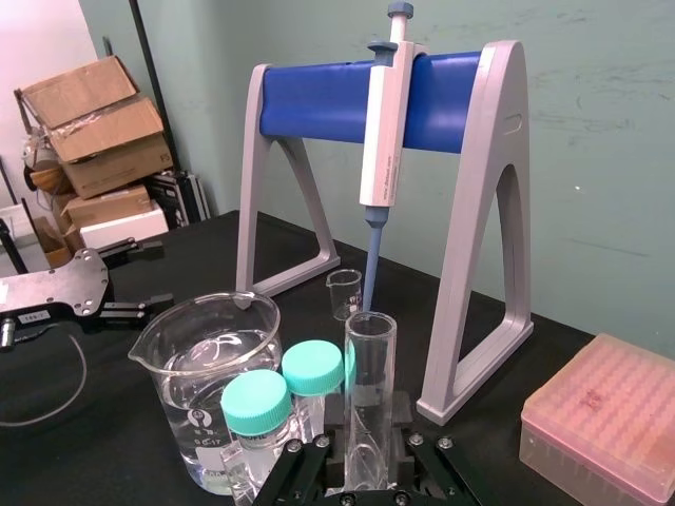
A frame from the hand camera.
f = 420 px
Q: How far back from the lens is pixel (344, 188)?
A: 103.8 cm or so.
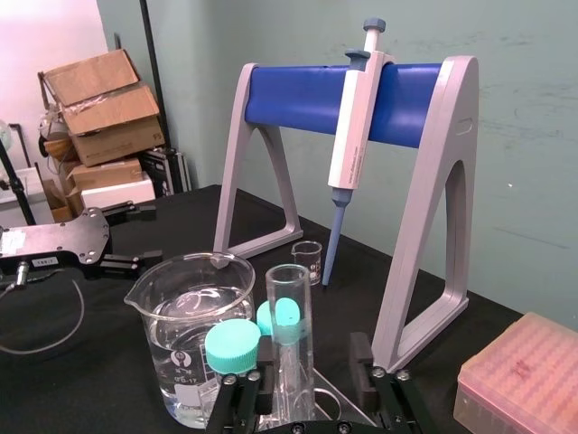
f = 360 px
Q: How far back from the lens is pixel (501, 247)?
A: 67.4 cm or so.
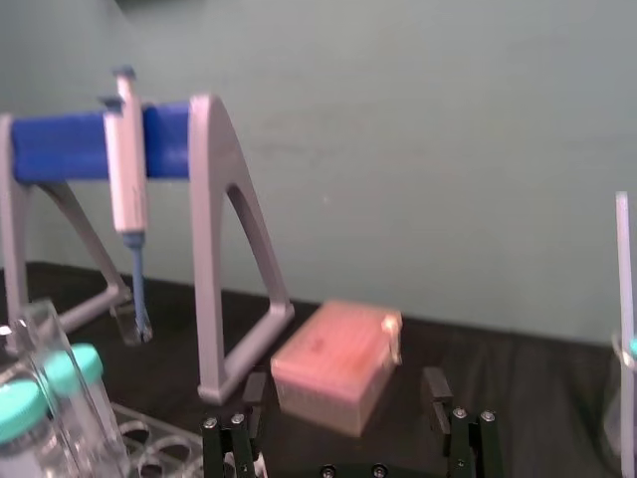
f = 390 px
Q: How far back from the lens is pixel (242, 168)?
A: 38.2 cm or so.
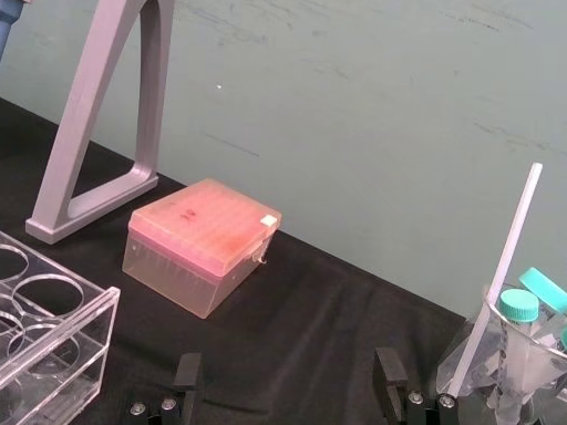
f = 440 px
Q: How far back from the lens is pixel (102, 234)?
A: 36.9 cm or so.
